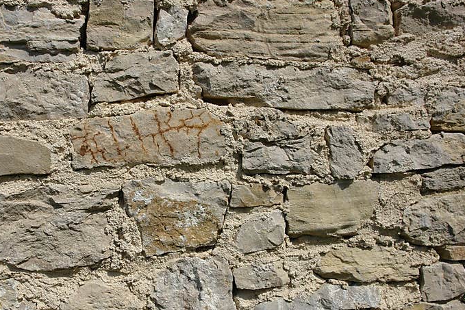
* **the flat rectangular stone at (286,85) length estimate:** 1.4 feet
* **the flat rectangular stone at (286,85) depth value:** 4.4 feet
